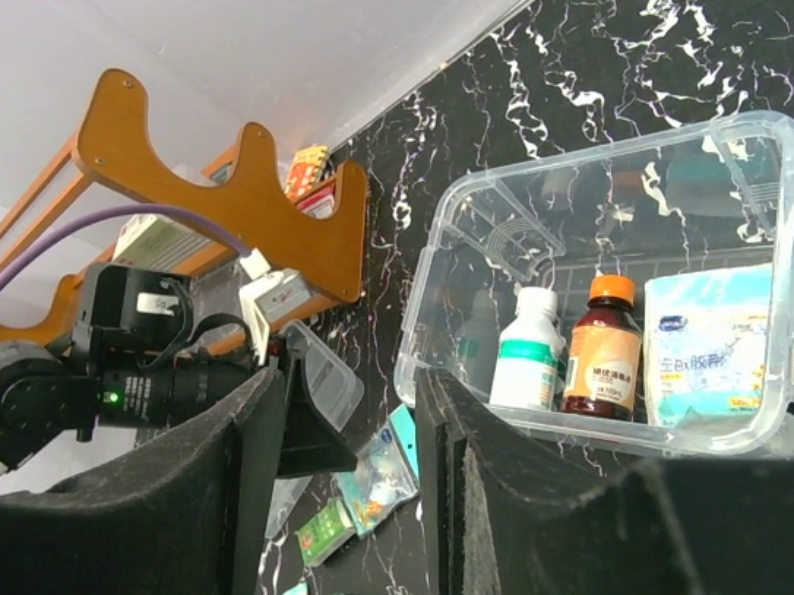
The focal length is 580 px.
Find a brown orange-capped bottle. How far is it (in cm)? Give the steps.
Pixel: (601, 385)
Edges: (572, 341), (639, 350)
Apparent size = sqrt((639 - 572)**2 + (350 - 341)**2) = 68 px
Real size ~ 4.1 cm
Depth = focal length * real size / apparent size = 580 * 4.1 / 68 = 35.0 cm
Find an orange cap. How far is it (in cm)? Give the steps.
Pixel: (607, 285)
Edges: (592, 285), (634, 291)
Apparent size = sqrt((634 - 592)**2 + (291 - 285)**2) = 42 px
Real size ~ 2.7 cm
Depth = focal length * real size / apparent size = 580 * 2.7 / 42 = 37.3 cm
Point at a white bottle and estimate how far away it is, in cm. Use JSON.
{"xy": [530, 344], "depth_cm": 40.7}
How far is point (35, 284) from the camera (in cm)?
86.8
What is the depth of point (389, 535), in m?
0.485
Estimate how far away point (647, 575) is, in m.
0.038
